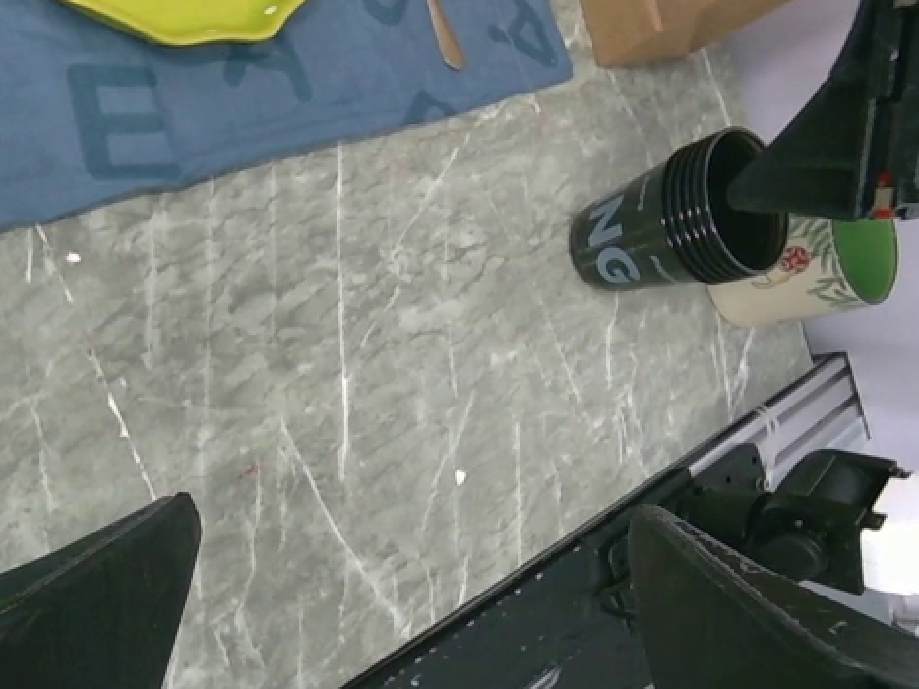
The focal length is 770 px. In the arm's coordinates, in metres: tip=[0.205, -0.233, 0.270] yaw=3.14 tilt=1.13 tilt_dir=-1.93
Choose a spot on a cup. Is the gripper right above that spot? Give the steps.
Cup: at (668, 231)
Spot straight below the gripper: (95, 521)
Error right in the image ≈ 0.288 m
Error up in the image ≈ 0.176 m
Image right, in the arm's axes = (cos(yaw), sin(yaw)) = (cos(3.14), sin(3.14)) = (-1.000, 0.002)
Image up, in the arm's axes = (-sin(yaw), cos(yaw)) = (-0.002, -1.000)
Move = error right × image right + error up × image up = 0.288 × (-1.000, 0.002) + 0.176 × (-0.002, -1.000) = (-0.288, -0.175) m
Target = tip + move = (0.205, -0.233) + (-0.288, -0.175) = (-0.083, -0.408) m
Distance to move = √((-0.288)² + (-0.175)²) = 0.337 m
Lined up (within 0.02 m)? 0.337 ≥ 0.02, so no
